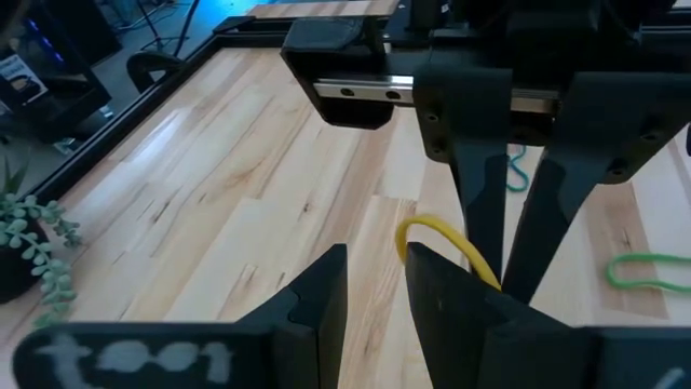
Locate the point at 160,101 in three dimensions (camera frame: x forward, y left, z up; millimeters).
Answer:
(519, 280, 145)

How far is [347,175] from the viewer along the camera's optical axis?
36.1cm

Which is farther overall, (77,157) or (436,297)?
(77,157)

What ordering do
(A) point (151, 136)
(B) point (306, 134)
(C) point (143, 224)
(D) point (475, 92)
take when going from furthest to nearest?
(A) point (151, 136), (B) point (306, 134), (C) point (143, 224), (D) point (475, 92)

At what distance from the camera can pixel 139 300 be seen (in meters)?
0.296

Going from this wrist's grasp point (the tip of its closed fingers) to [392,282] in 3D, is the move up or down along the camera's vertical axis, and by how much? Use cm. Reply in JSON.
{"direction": "down", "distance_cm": 4.7}

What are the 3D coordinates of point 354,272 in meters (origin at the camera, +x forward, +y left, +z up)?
(0.285, -0.006, -0.061)

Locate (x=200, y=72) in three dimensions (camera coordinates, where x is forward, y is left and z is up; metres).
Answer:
(0.572, 0.243, 0.206)

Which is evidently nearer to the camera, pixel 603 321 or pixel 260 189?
pixel 603 321

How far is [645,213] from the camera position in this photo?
280mm

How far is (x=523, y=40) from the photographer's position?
0.341 ft

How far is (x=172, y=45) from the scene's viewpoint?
277.3 cm

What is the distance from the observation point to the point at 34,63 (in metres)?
2.137

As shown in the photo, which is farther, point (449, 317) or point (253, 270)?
point (253, 270)

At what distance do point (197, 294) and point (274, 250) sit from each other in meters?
0.073

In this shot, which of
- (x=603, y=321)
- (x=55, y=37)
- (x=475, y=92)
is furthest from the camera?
(x=55, y=37)

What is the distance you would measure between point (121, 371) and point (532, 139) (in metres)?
0.142

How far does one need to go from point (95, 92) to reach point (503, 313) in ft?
8.244

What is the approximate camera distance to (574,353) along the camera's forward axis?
0.040 metres

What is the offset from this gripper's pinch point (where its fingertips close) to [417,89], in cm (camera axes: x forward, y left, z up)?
(0.0, -1.2, 5.3)

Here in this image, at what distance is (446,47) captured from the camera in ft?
0.377

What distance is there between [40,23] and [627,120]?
120.87 inches

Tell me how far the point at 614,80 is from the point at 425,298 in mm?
73

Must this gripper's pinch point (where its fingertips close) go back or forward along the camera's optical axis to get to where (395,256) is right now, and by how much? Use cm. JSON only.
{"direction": "forward", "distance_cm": 17.9}

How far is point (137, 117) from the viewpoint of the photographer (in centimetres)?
49.0

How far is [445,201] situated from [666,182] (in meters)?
0.187

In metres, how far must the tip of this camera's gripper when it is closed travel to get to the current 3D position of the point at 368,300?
0.168
